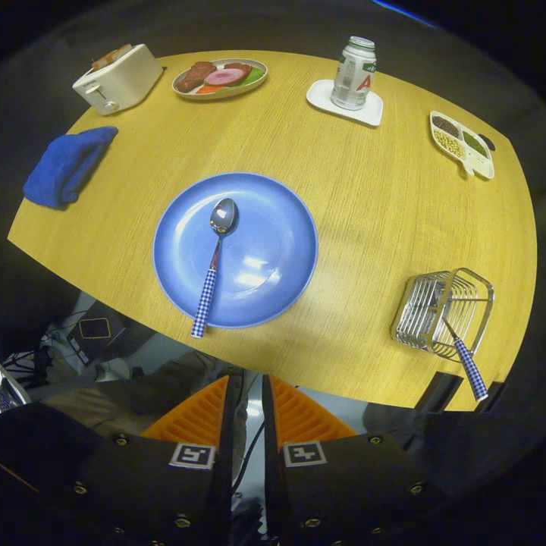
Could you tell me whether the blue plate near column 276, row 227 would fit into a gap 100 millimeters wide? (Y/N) N
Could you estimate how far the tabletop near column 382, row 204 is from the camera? 295 millimeters
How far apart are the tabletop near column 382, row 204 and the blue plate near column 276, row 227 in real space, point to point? 158 millimeters
